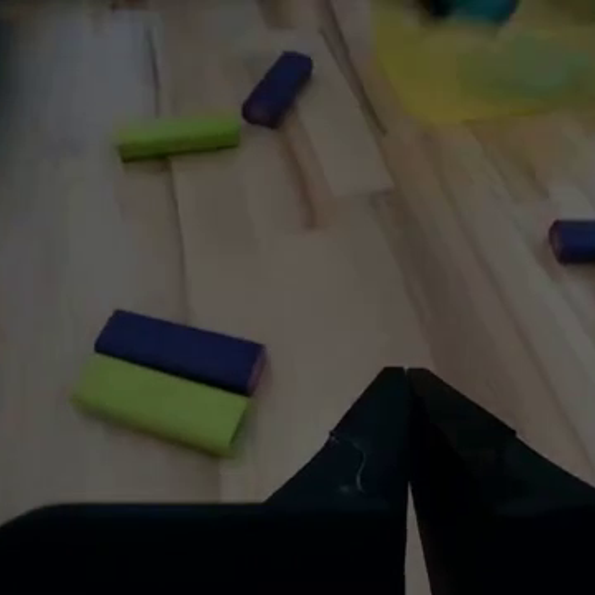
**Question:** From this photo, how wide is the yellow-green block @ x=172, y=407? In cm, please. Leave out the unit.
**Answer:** 2.5

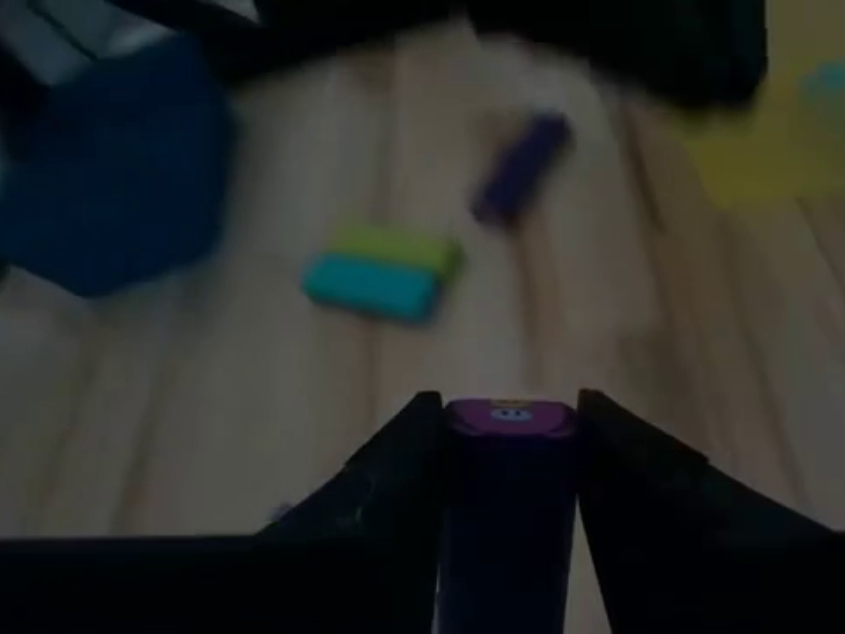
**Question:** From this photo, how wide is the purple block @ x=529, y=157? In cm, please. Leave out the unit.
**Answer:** 2.6

